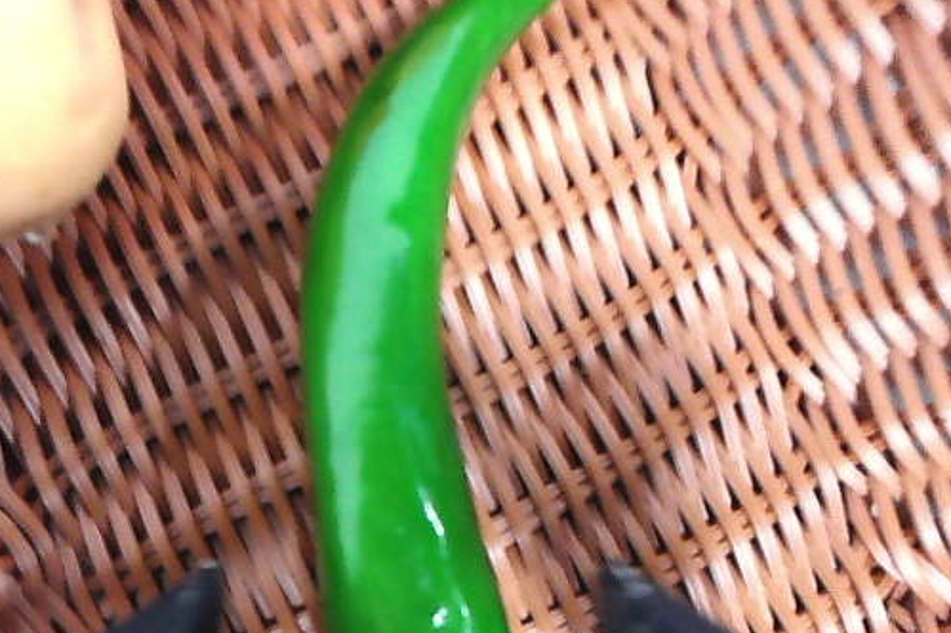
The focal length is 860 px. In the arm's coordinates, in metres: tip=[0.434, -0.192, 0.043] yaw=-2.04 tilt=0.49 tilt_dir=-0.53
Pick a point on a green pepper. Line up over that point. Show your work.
Green pepper: pixel (401, 511)
Spot straight below the gripper: (412, 591)
Error right in the picture ≈ -0.001 m
Error up in the picture ≈ 0.012 m
Picture right, in the arm's axes = (cos(yaw), sin(yaw)) = (cos(-2.04), sin(-2.04)) = (-0.452, -0.892)
Picture up, in the arm's axes = (-sin(yaw), cos(yaw)) = (0.892, -0.452)
Move = error right × picture right + error up × picture up = -0.001 × (-0.452, -0.892) + 0.012 × (0.892, -0.452) = (0.011, -0.005) m
Goal = tip + move = (0.434, -0.192) + (0.011, -0.005) = (0.445, -0.197) m
Distance to move = √(0.011² + (-0.005)²) = 0.012 m
Lined up already (within 0.02 m)? 0.012 < 0.02, so yes
